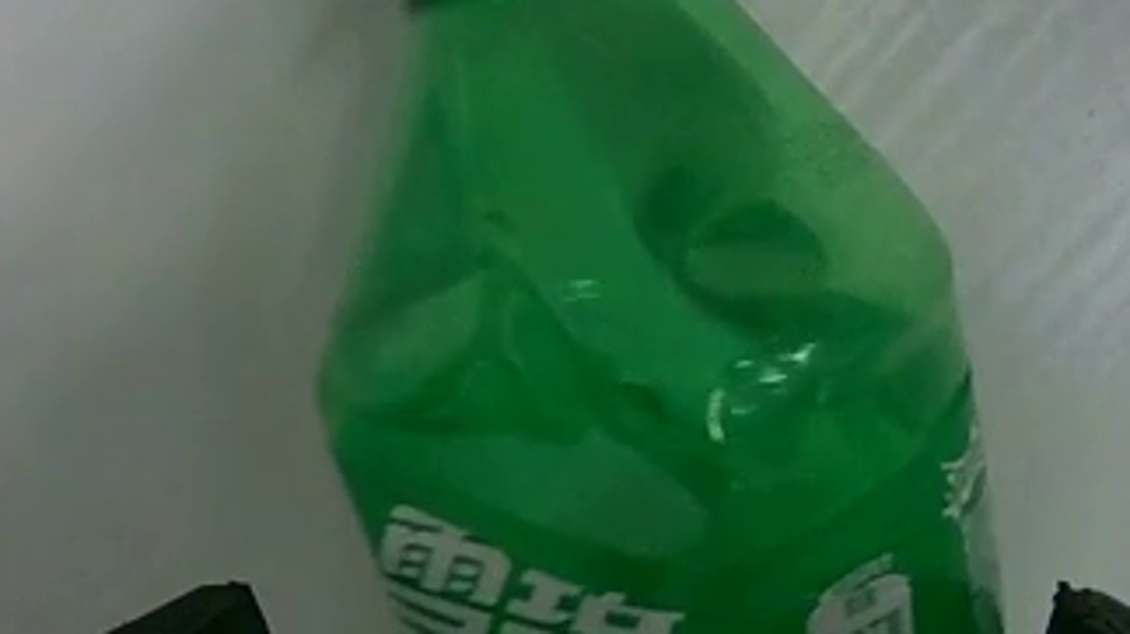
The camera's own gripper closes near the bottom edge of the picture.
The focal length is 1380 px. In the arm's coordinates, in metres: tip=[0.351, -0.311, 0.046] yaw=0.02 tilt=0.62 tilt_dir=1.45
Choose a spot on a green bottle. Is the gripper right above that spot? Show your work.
Green bottle: pixel (655, 418)
Where the gripper would land: (640, 616)
Error right in the picture ~ 0.001 m
Error up in the picture ~ 0.027 m
Picture right, in the arm's axes = (cos(yaw), sin(yaw)) = (cos(0.02), sin(0.02)) = (1.000, 0.020)
Picture up, in the arm's axes = (-sin(yaw), cos(yaw)) = (-0.020, 1.000)
Move = error right * picture right + error up * picture up = 0.001 * (1.000, 0.020) + 0.027 * (-0.020, 1.000) = (0.000, 0.027) m
Target = tip + move = (0.351, -0.311) + (0.000, 0.027) = (0.351, -0.284) m
Distance to move = sqrt(0.000**2 + 0.027**2) = 0.027 m
Lined up (within 0.02 m)? 0.027 >= 0.02, so no
